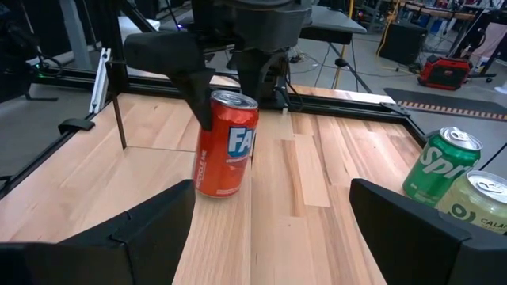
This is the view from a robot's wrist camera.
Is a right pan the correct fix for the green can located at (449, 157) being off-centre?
yes
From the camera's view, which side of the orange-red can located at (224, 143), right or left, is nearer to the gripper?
right
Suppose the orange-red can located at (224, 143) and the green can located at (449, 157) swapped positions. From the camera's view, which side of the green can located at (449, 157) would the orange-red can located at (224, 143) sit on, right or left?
right
